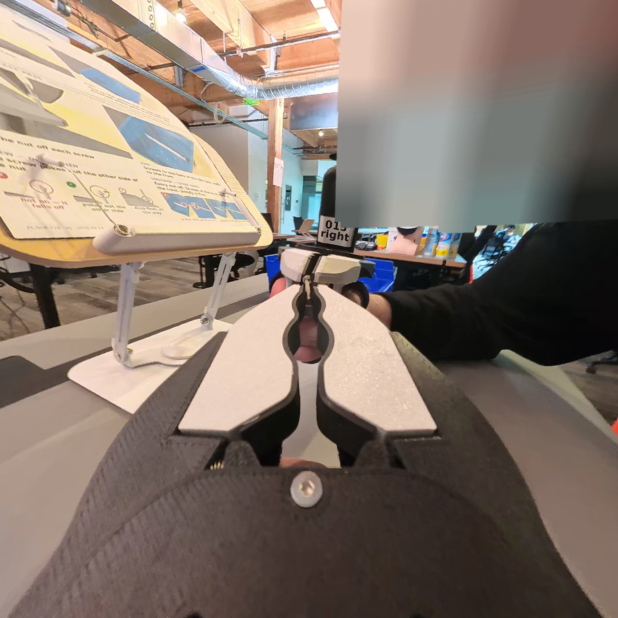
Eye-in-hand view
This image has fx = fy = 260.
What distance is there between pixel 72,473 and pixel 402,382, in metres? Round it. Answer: That's roughly 0.27 metres.
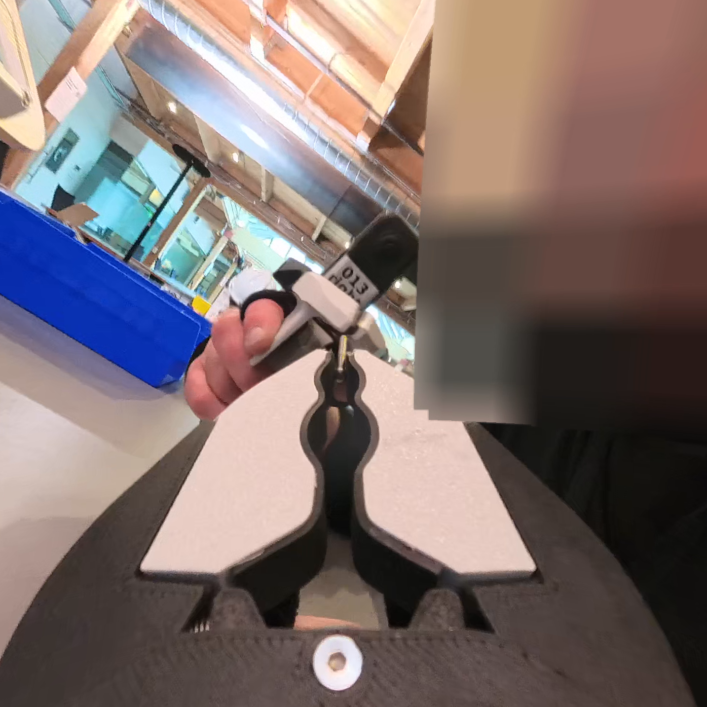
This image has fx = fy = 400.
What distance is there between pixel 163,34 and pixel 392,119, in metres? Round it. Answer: That's roughly 2.44 metres.
